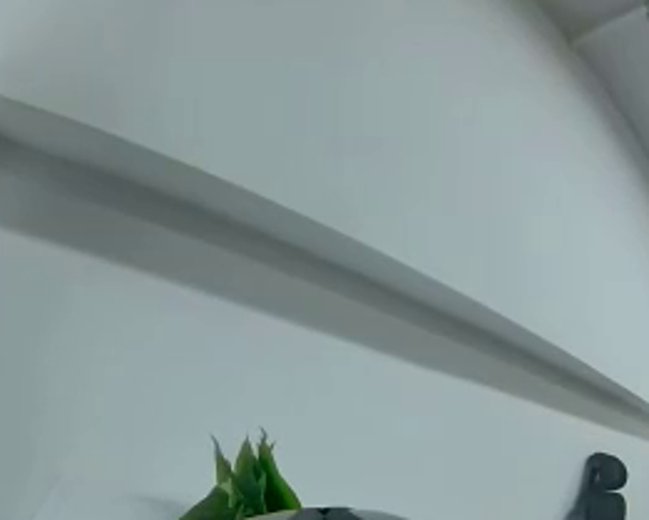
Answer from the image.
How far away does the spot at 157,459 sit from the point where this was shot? 55.4 cm
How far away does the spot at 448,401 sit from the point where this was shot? 91.3 cm
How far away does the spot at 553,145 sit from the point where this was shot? 121.6 cm
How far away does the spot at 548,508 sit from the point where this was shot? 105.9 cm
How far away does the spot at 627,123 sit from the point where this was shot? 197.0 cm
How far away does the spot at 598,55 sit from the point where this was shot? 170.4 cm
